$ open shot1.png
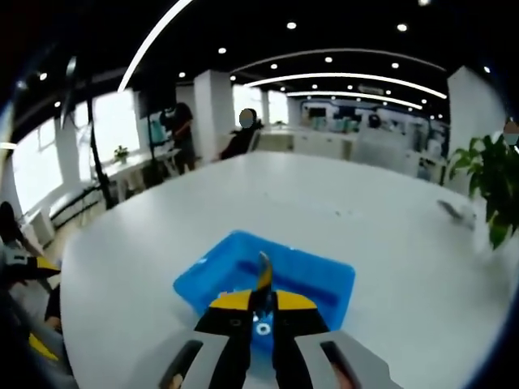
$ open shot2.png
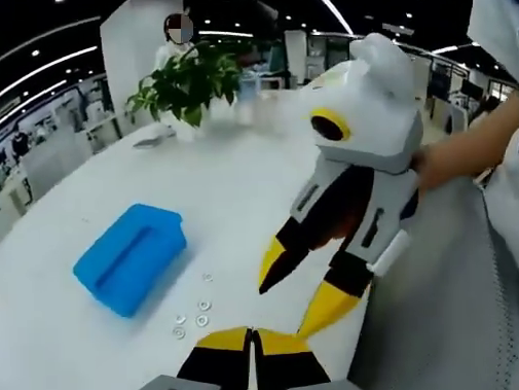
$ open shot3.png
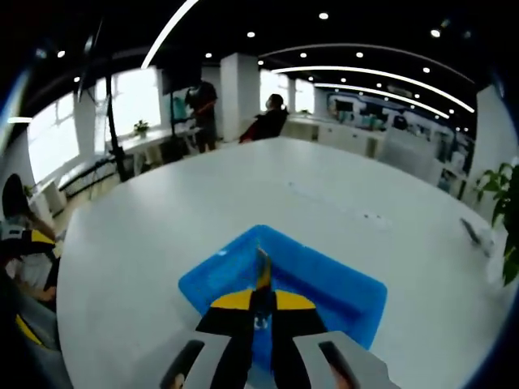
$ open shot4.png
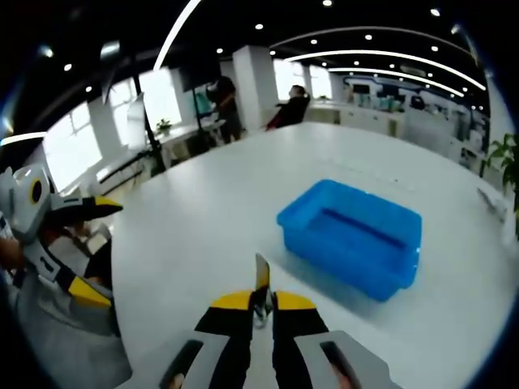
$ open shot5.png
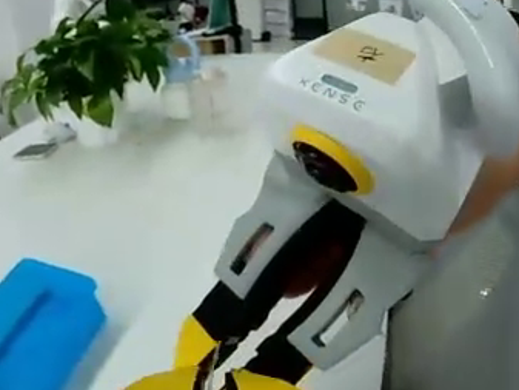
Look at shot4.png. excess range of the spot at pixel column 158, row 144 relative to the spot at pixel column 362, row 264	0.553 m.
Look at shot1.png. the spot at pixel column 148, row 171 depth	2.038 m.
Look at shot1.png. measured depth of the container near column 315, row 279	0.196 m.
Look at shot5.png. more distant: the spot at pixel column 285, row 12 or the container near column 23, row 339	The spot at pixel column 285, row 12.
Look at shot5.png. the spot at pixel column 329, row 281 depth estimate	0.129 m.
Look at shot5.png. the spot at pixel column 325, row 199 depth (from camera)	0.136 m.
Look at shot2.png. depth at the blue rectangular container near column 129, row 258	0.304 m.
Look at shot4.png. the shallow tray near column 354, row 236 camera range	0.222 m.
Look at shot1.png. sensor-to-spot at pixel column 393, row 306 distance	0.150 m.
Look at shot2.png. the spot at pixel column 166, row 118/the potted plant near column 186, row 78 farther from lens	The spot at pixel column 166, row 118.
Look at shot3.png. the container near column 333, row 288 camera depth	0.165 m.
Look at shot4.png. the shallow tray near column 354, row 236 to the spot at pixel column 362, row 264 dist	0.091 m.
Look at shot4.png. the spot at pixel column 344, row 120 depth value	2.143 m.
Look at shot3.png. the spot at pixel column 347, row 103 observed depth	3.770 m.
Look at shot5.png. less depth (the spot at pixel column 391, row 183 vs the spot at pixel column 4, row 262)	The spot at pixel column 391, row 183.
